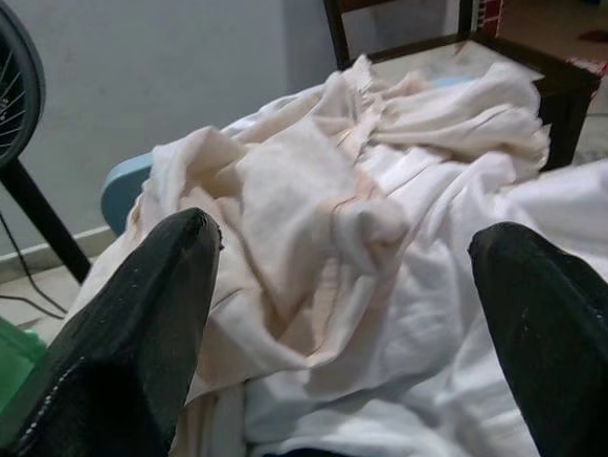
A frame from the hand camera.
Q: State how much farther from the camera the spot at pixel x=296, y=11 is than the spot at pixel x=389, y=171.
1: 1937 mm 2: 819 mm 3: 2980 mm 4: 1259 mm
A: 2
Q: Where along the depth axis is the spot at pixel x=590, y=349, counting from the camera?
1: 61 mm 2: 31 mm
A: 1
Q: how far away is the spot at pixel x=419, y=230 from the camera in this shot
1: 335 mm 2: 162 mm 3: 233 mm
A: 2
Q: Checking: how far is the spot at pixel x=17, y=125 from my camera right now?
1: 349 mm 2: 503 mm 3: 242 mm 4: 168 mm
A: 2
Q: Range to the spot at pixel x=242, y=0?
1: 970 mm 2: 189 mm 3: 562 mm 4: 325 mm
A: 1
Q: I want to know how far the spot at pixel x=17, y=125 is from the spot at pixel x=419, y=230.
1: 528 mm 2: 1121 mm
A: 1
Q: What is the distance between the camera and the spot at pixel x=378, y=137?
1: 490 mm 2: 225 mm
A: 2
